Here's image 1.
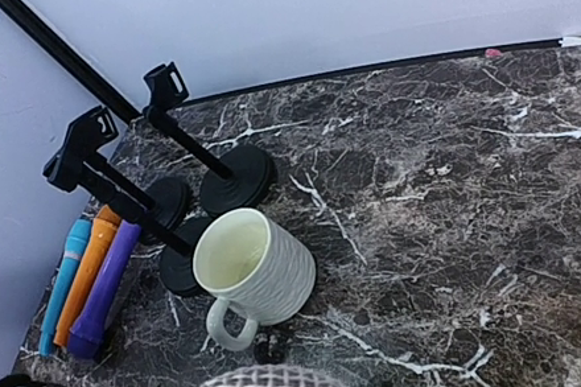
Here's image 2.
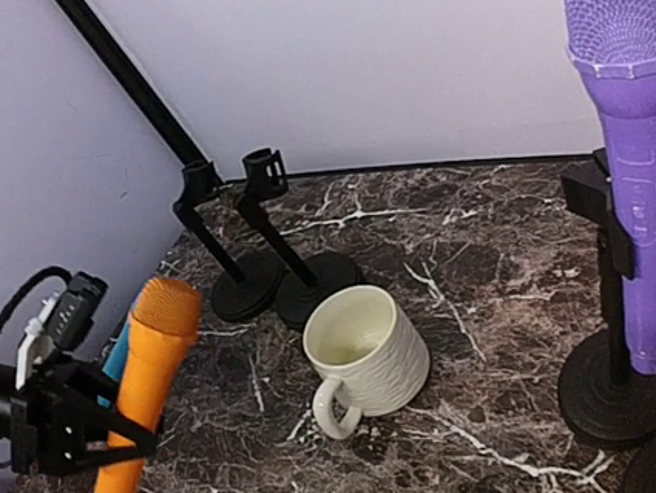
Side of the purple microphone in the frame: right.
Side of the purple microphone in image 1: left.
